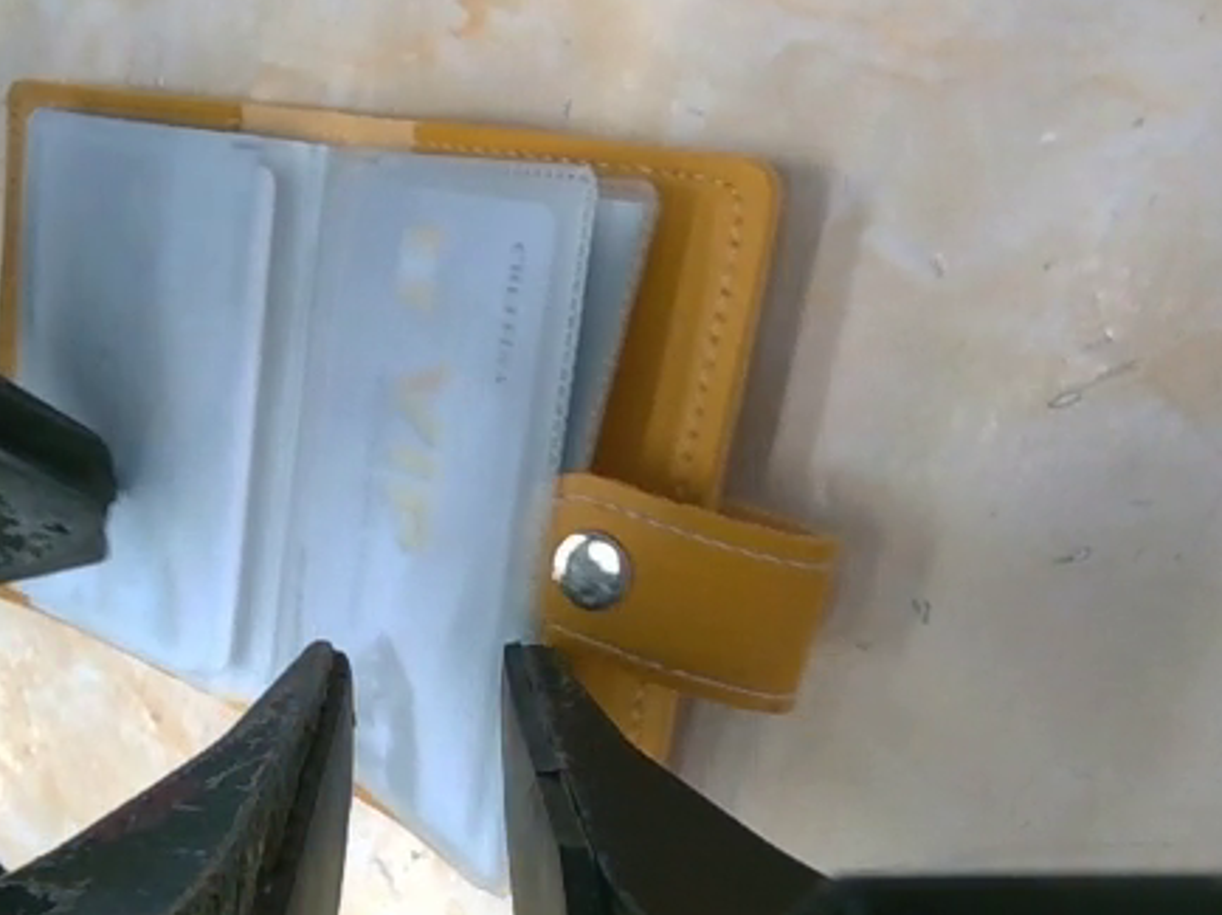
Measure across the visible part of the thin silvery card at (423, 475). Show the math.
Real size ≈ 9.1 cm
Endpoints: (381, 800), (465, 161)
Size in pixels = √((465 - 381)² + (800 - 161)²) = 644 px
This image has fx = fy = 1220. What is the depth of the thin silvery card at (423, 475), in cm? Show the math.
Distance from the camera = focal length · real size / size in pixels = 1220 · 9.1 / 644 = 17.2 cm
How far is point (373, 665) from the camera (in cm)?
17.8
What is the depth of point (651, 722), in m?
0.155
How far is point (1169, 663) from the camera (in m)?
0.131
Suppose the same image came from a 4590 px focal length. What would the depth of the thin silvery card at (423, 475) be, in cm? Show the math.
Distance from the camera = focal length · real size / size in pixels = 4590 · 9.1 / 644 = 64.9 cm
